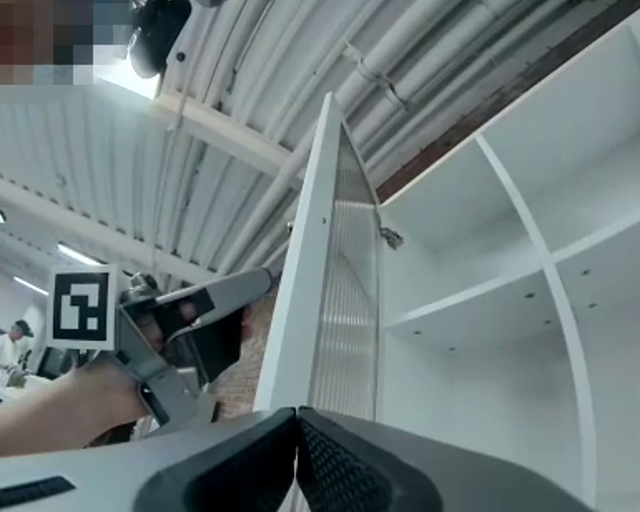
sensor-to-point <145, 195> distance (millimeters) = 2006
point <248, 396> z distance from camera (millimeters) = 1548
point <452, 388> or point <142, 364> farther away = point <452, 388>
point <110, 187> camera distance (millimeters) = 1926
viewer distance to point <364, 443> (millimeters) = 71
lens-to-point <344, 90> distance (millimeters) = 936
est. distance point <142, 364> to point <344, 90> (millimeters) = 1115
